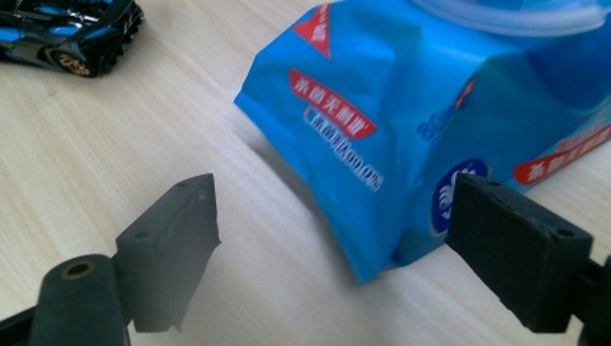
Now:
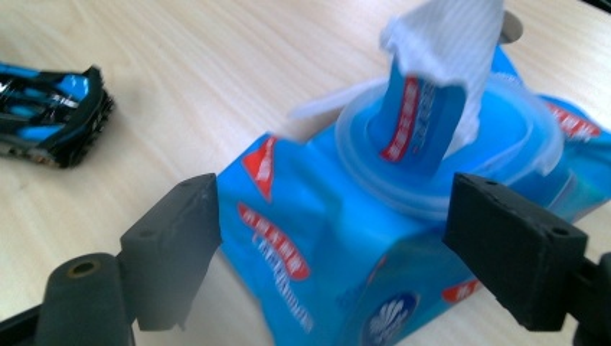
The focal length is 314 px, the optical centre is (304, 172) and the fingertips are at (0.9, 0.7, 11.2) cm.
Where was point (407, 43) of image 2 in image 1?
out of view
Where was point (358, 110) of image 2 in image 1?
out of view
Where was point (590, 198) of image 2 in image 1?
out of view
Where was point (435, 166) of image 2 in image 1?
out of view
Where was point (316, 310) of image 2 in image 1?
[386, 162]
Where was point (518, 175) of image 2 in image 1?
out of view
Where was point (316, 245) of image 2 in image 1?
[384, 95]
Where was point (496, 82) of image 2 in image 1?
out of view
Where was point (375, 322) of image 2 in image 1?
[445, 192]
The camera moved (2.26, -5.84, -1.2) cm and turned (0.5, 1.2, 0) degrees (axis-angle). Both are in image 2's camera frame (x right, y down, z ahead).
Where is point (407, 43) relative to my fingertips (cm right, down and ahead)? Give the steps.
Match in image 1: out of view, so can't triangulate
Depth ~ 10.4 cm
Right of the camera = (x - centre x) * depth / focal length = (407 - 304) * 10.4 / 314 = 3.4 cm
Down from the camera = (y - centre y) * depth / focal length = (43 - 172) * 10.4 / 314 = -4.3 cm
Offset = (right, down, depth) - fingertips = (3.4, -4.3, 10.4) - (0.9, 0.7, 11.2) = (2.5, -5.0, -0.8) cm
Between the fingers? no
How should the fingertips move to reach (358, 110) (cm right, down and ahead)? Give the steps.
Match in image 1: out of view, so can't triangulate
Depth ~ 13.9 cm
Right of the camera = (x - centre x) * depth / focal length = (358 - 304) * 13.9 / 314 = 2.4 cm
Down from the camera = (y - centre y) * depth / focal length = (110 - 172) * 13.9 / 314 = -2.7 cm
Offset = (right, down, depth) - fingertips = (2.4, -2.7, 13.9) - (0.9, 0.7, 11.2) = (1.5, -3.4, 2.7) cm
Between the fingers? no
